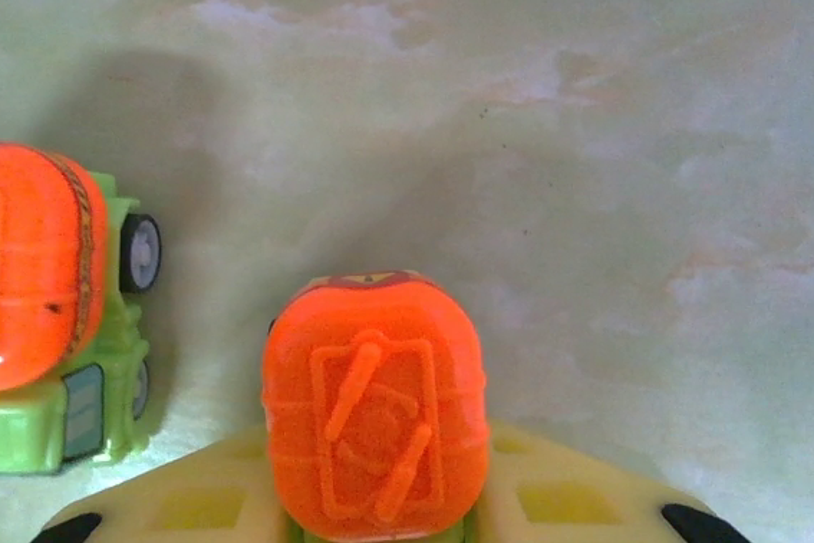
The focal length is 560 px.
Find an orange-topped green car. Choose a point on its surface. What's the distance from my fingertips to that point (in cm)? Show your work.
Where the fingertips would meet: at (380, 449), depth ≈ 9.3 cm
Orange-topped green car: at (29, 250), depth ≈ 6.2 cm
Ahead = object depth - fingertip depth = 6.2 - 9.3 = -3.1 cm
Right of the fingertips ≈ -4.0 cm
Down from the fingertips ≈ -3.4 cm
Distance = sqrt(ahead^2 + right^2 + down^2) = sqrt((-3.1)^2 + (-4.0)^2 + (-3.4)^2) = 6.1 cm
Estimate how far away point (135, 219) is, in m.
0.09
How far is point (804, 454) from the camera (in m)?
0.10
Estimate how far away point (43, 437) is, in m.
0.07
